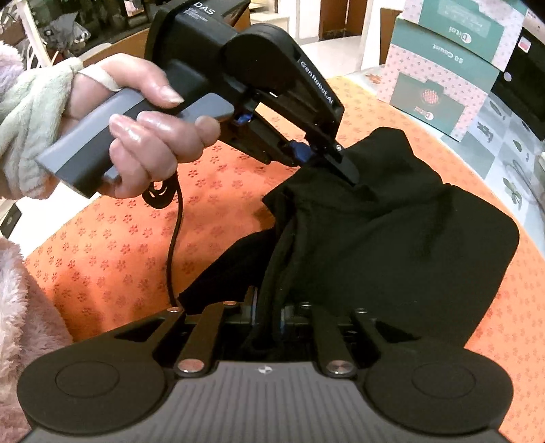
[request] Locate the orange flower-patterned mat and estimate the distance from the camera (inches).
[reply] (x=112, y=245), 9.0 inches
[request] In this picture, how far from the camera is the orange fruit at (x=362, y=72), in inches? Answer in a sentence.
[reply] I can't find the orange fruit in this picture.
